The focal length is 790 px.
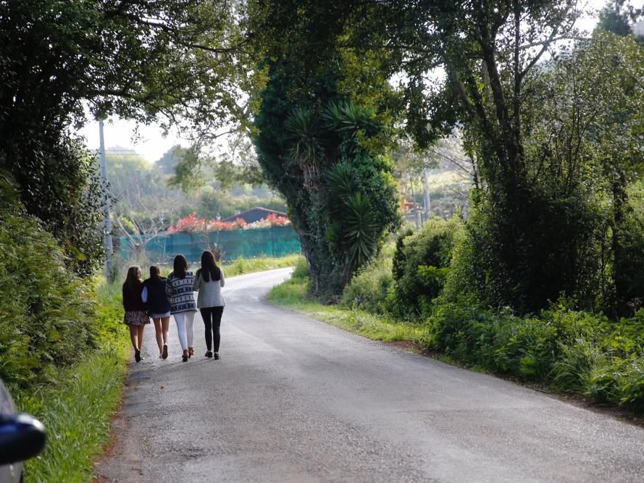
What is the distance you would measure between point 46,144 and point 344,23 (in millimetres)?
6177

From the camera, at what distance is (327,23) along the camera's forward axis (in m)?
14.6

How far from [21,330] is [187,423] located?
7.79 ft

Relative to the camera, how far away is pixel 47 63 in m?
14.1

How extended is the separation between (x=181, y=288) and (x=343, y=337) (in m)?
4.93

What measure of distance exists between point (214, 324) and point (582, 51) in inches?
314

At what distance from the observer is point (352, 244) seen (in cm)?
2680

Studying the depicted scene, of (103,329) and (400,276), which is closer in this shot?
(103,329)

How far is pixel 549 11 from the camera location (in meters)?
13.7

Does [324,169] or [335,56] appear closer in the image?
[335,56]

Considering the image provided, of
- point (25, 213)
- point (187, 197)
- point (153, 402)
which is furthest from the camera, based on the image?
point (187, 197)

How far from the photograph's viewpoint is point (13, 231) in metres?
11.2

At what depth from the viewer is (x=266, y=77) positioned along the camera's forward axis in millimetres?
19055

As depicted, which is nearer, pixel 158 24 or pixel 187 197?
pixel 158 24

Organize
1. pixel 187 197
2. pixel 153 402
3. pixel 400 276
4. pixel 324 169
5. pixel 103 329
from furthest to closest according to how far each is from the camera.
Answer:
pixel 187 197 > pixel 324 169 > pixel 400 276 > pixel 103 329 > pixel 153 402

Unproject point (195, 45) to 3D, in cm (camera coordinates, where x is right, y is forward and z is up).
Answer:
(-271, 1684, 420)

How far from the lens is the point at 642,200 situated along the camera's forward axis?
13.9 meters

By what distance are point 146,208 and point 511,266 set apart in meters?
52.2

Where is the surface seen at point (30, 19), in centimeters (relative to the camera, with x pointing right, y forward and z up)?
(-471, 1267, 357)

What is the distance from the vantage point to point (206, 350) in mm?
14948

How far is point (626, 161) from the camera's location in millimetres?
15278

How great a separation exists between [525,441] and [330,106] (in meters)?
20.4

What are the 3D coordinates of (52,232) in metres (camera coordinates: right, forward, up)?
(-5.15, 15.03, 0.17)
